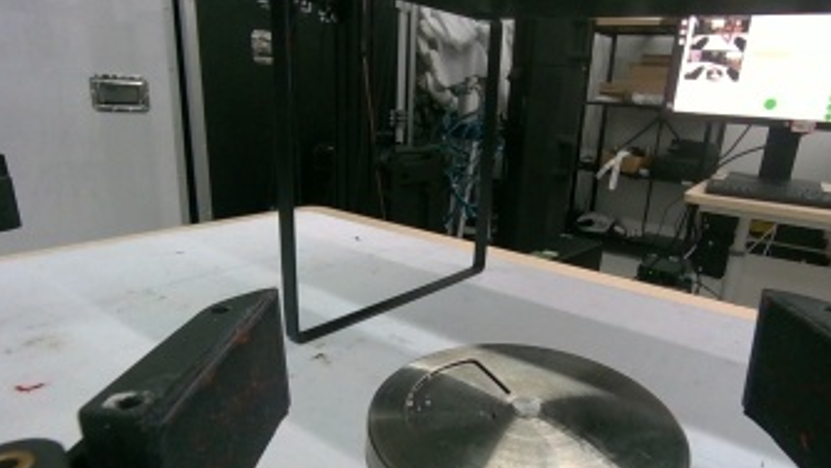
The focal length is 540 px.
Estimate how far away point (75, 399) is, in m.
0.254
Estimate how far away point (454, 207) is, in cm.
240.1
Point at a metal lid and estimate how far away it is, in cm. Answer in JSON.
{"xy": [526, 446], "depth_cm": 7.7}
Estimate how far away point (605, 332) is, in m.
0.369
